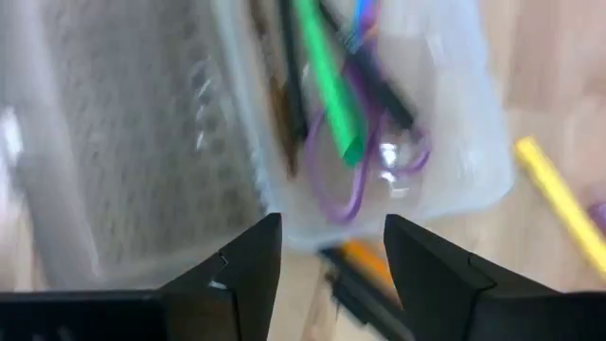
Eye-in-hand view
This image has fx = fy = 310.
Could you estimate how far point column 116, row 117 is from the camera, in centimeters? approximately 22.6 cm
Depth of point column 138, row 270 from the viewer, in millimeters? approximately 224 mm
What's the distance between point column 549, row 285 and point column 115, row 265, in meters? approximately 0.300 m
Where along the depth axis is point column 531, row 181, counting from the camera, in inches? approximately 7.7 in
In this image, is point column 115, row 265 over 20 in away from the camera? no
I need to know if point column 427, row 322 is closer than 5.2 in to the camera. yes
